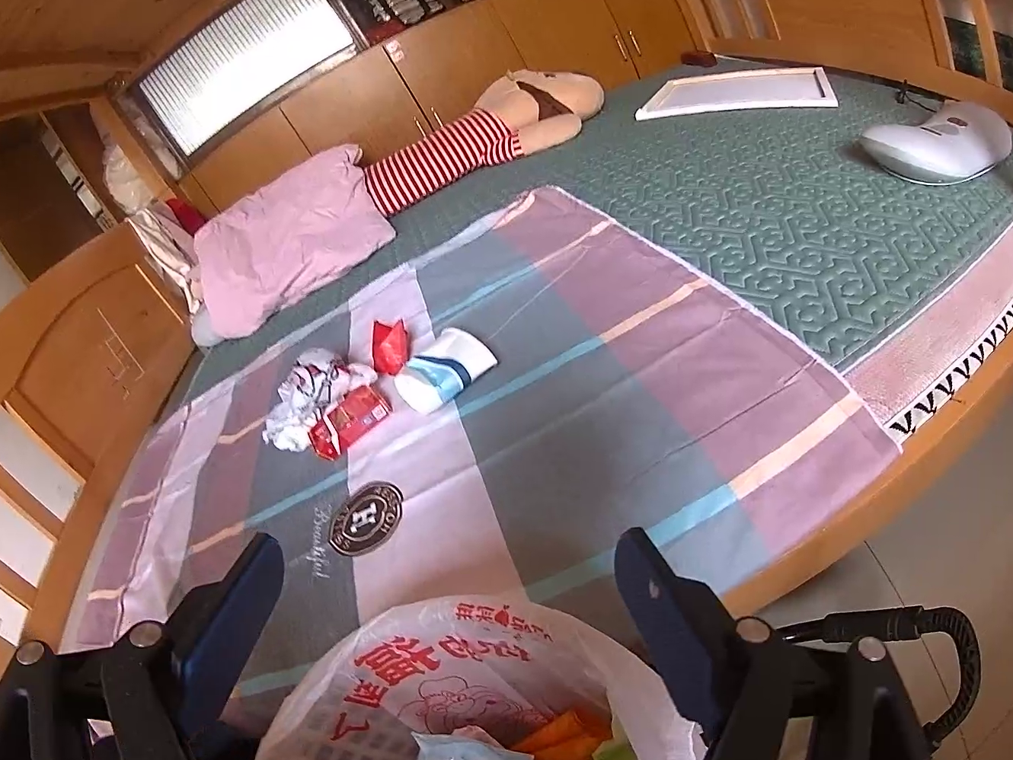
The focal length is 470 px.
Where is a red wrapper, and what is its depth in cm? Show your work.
Pixel: (364, 406)
Opposite edges: (314, 450), (380, 394)
Size in pixels = sqrt((380 - 314)^2 + (450 - 394)^2) = 87 px
True size: about 9.6 cm
Depth = focal length * true size / size in pixels = 470 * 9.6 / 87 = 51.9 cm
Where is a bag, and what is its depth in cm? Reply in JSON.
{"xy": [431, 667], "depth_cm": 26.0}
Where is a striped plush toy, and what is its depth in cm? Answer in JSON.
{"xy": [528, 110], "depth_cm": 100.1}
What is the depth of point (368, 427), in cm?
50.8
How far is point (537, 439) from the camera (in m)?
0.38
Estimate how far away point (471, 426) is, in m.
0.44
